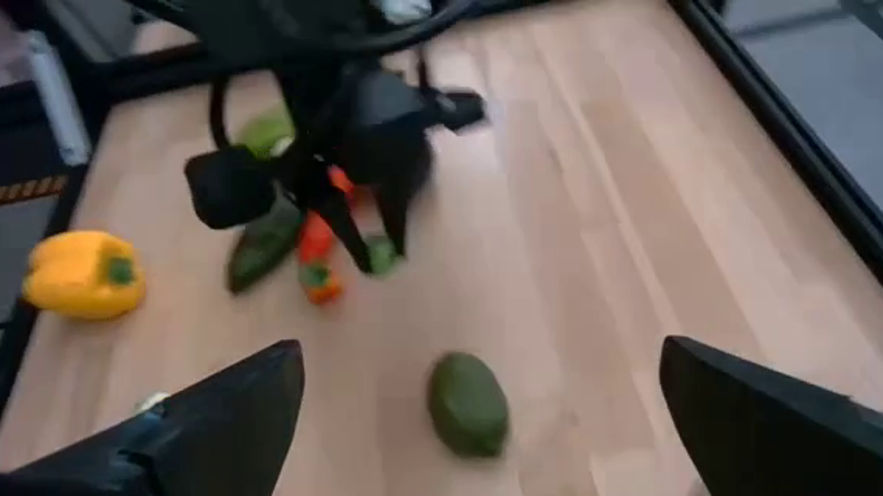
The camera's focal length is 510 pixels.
In the tool frame, what's the up-or-down component of the offset to the green avocado-like fruit seen at (467,400) from the tool axis? Give it in m.
Answer:
down 0.132
